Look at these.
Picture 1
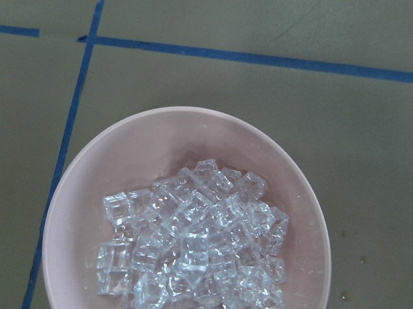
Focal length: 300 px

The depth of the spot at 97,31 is 13.5 in.
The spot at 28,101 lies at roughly 13.9 in from the camera.
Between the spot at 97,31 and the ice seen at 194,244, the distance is 10.4 in.
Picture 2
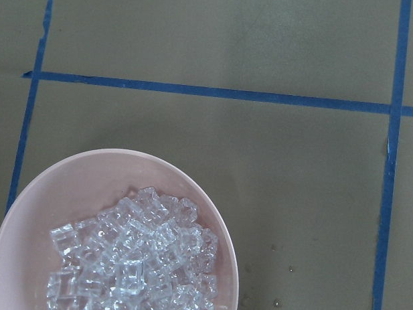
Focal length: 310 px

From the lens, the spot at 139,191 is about 12.5 in away.
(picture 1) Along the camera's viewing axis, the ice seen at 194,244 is 9.5 in out.
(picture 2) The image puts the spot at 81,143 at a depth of 14.0 in.
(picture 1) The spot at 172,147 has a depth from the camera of 10.7 in.
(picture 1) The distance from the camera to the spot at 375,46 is 11.2 in.
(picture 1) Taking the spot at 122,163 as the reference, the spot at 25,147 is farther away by 3.3 in.
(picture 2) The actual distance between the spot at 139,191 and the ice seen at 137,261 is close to 2.8 in.
